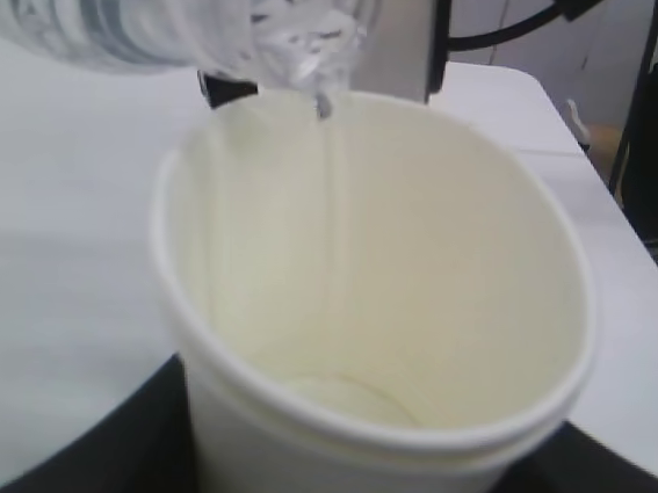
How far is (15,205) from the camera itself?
28.7 centimetres

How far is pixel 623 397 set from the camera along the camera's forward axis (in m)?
0.23

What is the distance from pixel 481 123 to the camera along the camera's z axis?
41.3cm

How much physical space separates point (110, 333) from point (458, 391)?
16.4 centimetres

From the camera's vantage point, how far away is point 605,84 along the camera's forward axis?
163.0 cm

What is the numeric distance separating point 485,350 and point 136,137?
304 millimetres

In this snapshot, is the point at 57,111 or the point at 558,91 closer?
the point at 57,111

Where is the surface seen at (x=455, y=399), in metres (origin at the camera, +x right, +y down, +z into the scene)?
(0.024, 0.029, 0.111)

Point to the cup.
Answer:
(413, 268)

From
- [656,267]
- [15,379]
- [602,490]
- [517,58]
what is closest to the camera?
[602,490]

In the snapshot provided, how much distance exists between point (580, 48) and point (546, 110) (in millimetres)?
1310

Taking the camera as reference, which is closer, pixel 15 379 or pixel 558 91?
pixel 15 379

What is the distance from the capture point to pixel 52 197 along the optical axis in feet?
0.97

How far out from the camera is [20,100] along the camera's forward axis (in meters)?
0.38

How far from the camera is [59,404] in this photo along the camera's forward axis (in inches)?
7.89

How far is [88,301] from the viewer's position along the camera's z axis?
241 millimetres

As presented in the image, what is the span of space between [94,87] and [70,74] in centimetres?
2.8

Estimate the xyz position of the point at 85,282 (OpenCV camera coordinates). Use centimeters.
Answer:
(-10.6, 1.6, 24.9)
